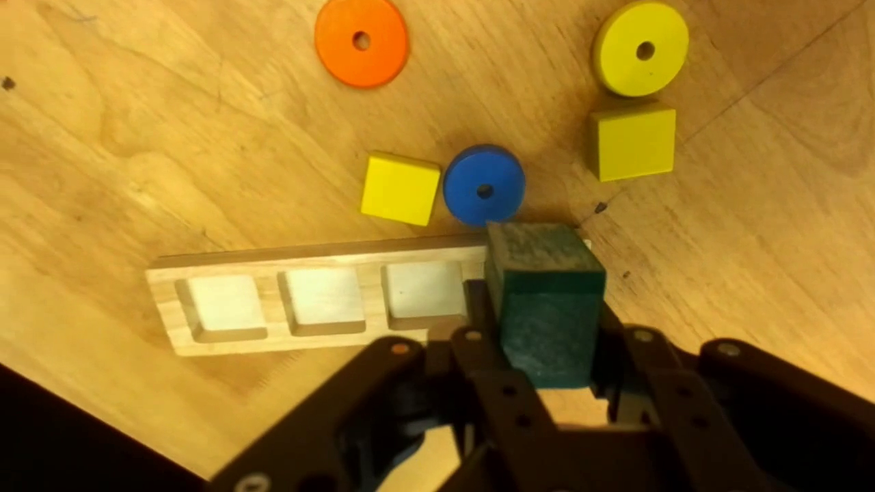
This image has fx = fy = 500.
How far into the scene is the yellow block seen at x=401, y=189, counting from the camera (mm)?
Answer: approximately 228 millimeters
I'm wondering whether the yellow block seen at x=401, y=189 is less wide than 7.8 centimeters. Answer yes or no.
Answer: yes
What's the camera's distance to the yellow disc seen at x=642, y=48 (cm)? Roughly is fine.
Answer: approximately 21 centimeters
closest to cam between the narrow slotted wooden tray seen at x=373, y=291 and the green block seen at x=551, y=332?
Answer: the green block
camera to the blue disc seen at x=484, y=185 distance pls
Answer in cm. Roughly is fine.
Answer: approximately 23 centimeters
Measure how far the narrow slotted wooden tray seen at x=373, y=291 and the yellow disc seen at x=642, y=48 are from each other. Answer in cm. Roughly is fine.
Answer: approximately 16 centimeters
